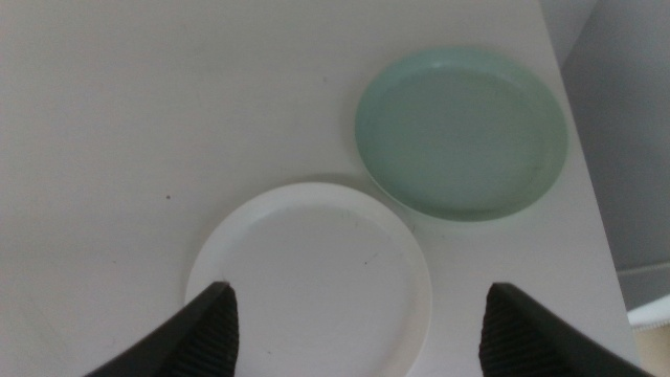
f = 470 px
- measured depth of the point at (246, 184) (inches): 17
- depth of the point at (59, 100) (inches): 19
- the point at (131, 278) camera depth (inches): 15
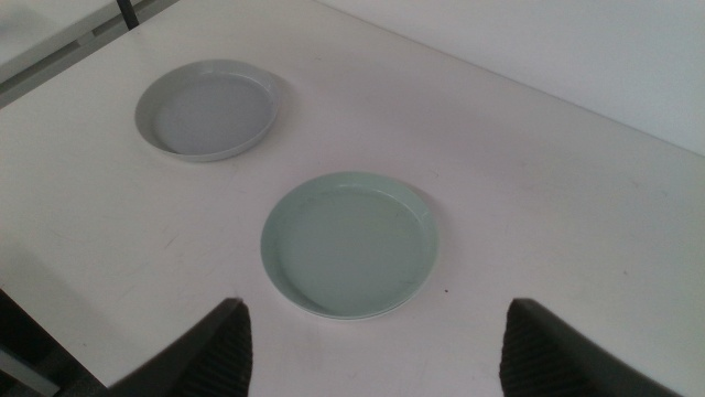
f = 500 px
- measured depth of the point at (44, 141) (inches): 26
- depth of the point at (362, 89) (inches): 27
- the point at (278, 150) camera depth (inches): 24
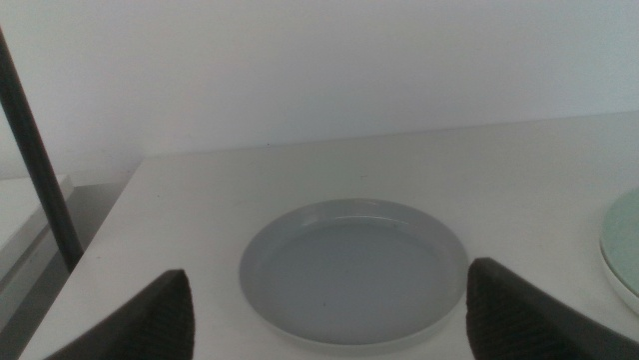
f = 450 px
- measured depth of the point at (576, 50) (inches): 24
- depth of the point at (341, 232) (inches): 17
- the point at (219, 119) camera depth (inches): 24
